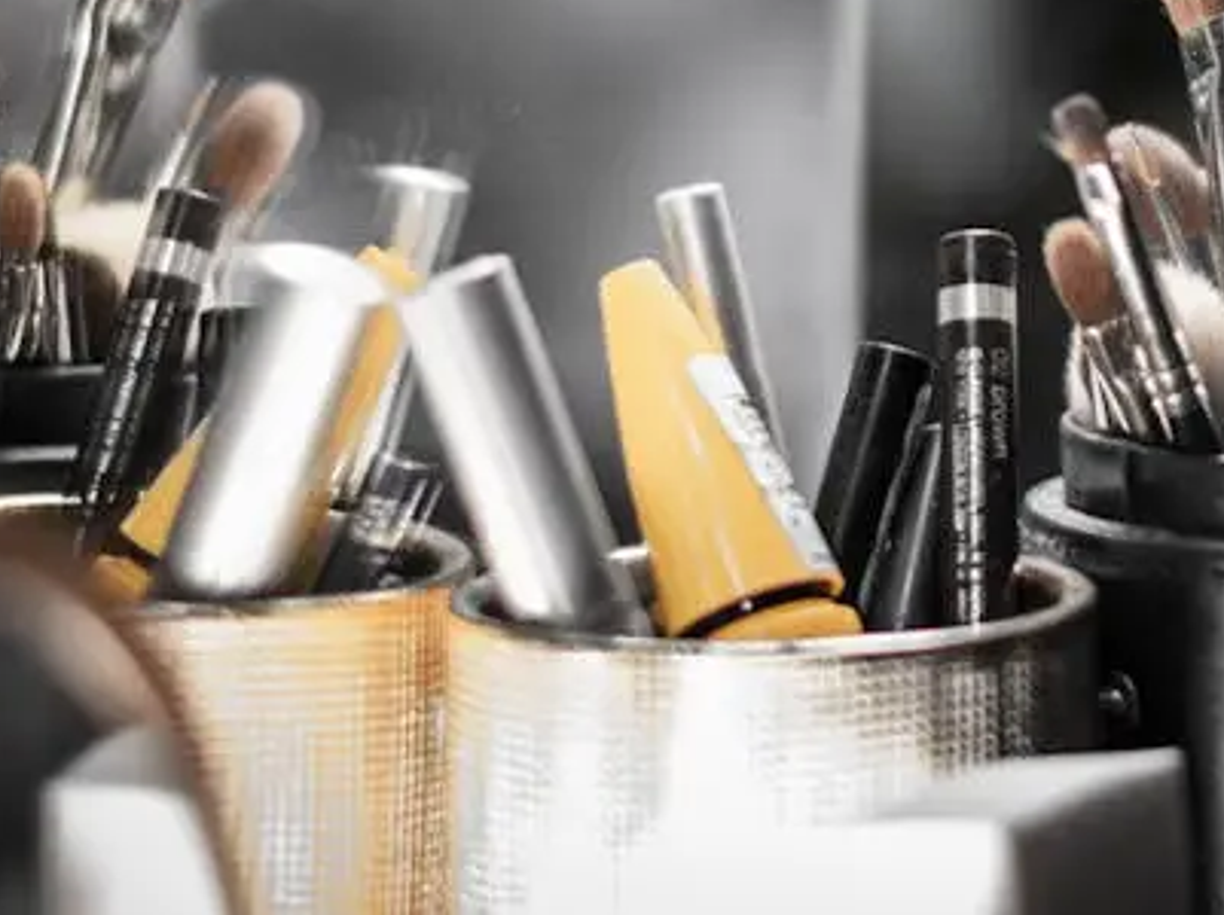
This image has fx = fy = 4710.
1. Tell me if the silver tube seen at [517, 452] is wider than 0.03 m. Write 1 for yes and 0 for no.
0
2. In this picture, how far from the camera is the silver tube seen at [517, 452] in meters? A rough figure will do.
0.67 m.
